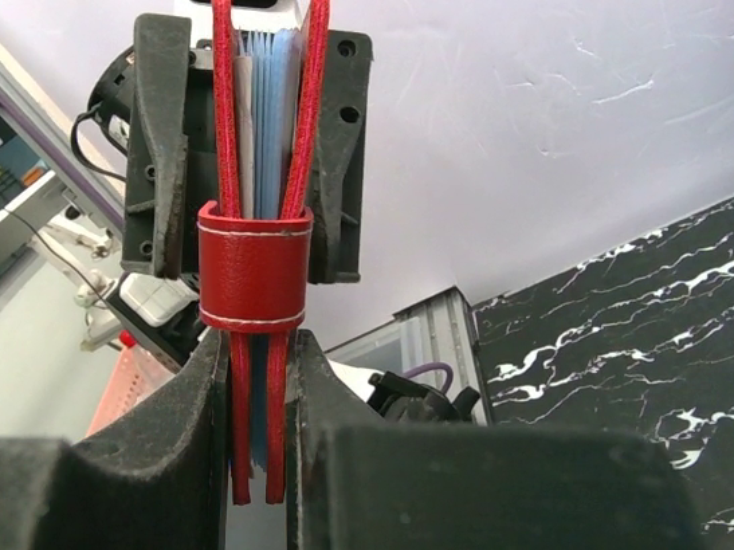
> How far would I have to move to get from pixel (353, 40) to pixel (250, 381) in a straight line (meters)?
About 0.160 meters.
> How far would I have to move to get from pixel (511, 350) to pixel (134, 364) in a straight line (meters)?
About 0.652 meters.
> How far would I have to move to get from pixel (57, 424) to pixel (690, 189) in a straight line (meters)?
About 2.500 meters.
> pixel (511, 350) vs pixel (134, 364), which is further away
Pixel (134, 364).
> how far away is pixel (353, 40) from the camera in this shot
Give it in meters.
About 0.232 meters.
